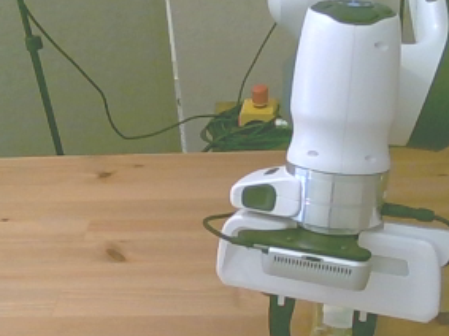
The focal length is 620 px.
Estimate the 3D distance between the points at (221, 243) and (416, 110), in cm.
21.1
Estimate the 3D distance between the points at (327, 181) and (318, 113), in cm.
5.4
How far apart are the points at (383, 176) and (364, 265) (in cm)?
8.0
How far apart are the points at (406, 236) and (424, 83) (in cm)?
14.1
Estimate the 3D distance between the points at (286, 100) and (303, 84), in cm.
6.0
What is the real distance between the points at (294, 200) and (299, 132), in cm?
5.6
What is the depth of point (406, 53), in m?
0.562
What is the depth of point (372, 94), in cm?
47.2
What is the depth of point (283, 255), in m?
0.550
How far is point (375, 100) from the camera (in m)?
0.475
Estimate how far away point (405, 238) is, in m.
0.511
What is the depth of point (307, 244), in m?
0.543
